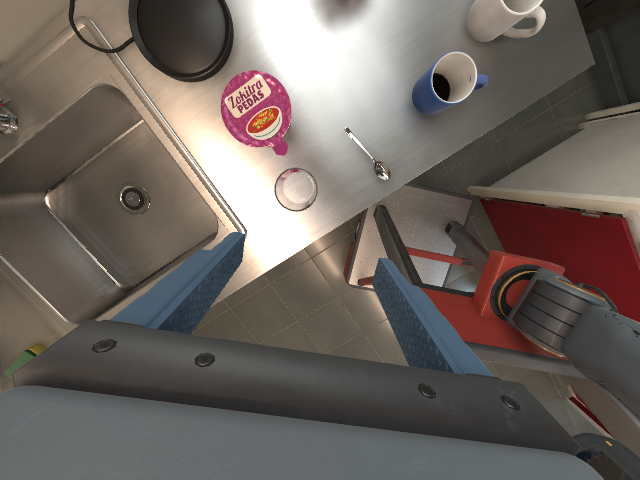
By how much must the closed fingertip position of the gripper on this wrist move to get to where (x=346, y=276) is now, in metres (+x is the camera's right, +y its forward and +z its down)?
(0.149, 1.194, 0.180)

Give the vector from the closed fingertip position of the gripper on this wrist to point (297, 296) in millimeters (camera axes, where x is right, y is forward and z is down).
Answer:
(-132, 1413, 335)

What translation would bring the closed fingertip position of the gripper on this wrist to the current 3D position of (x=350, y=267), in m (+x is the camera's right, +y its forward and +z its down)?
(0.168, 1.172, 0.130)

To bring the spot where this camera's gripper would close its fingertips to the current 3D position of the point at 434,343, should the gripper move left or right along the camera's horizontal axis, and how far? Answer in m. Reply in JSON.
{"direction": "right", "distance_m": 0.056}

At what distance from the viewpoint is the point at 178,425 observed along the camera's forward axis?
1.93 inches

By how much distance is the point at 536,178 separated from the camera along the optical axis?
1.18 meters

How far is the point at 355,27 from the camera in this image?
1.633 ft

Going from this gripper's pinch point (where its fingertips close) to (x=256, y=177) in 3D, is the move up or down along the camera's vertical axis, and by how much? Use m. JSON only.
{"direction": "up", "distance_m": 0.150}

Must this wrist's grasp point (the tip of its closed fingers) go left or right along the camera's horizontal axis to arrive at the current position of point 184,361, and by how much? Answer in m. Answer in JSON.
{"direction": "left", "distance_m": 0.026}

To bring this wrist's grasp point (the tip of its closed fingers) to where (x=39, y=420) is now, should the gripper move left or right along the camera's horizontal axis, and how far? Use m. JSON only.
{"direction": "left", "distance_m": 0.041}

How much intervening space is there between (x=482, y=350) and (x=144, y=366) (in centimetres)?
64.6

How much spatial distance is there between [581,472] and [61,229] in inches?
41.12

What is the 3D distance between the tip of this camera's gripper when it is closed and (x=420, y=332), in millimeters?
104

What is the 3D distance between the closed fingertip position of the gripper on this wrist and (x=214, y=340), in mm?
137

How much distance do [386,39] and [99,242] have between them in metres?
0.90

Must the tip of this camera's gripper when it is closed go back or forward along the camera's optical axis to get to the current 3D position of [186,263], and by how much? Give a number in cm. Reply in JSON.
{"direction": "back", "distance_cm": 7.3}

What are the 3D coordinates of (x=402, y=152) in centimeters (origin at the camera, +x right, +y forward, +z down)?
(17.5, 55.5, -18.5)

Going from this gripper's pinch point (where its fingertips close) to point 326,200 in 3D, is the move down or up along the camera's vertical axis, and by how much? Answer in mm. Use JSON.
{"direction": "up", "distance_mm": 102}

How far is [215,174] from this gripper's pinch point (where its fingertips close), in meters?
0.44

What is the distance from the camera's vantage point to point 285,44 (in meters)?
0.50
